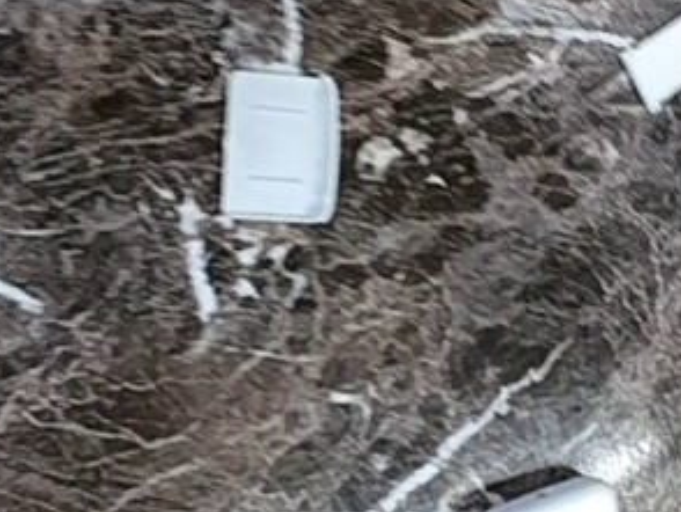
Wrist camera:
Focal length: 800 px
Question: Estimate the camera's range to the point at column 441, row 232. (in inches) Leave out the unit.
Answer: 10.8

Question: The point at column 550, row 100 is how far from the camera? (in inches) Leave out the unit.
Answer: 11.3

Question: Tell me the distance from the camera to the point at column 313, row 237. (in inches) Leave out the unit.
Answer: 10.4

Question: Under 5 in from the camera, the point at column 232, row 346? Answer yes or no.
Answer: No.

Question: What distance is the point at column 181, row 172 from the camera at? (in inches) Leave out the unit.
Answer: 10.0

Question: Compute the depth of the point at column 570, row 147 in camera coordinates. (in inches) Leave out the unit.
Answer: 11.4

